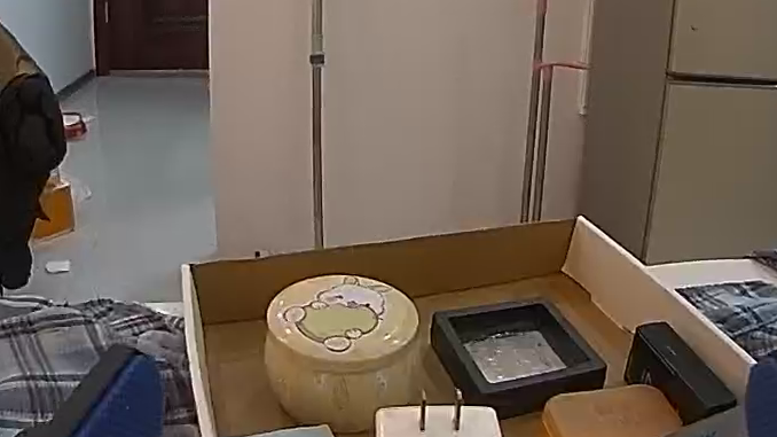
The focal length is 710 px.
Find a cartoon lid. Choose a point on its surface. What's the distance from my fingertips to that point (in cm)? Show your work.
Where the fingertips would meet: at (453, 332), depth: about 13.1 cm
Cartoon lid: at (338, 318), depth: about 30.4 cm
Forward = object depth - fingertip depth = 30.4 - 13.1 = 17.3 cm
Right of the fingertips: about -5.1 cm
Down from the fingertips: about 4.1 cm
Total distance = sqrt(forward^2 + right^2 + down^2) = sqrt(17.3^2 + (-5.1)^2 + 4.1^2) = 18.5 cm
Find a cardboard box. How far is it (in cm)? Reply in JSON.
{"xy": [573, 266], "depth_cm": 43.6}
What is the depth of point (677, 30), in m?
1.278
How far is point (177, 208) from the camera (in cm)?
230.6
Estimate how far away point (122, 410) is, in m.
0.096
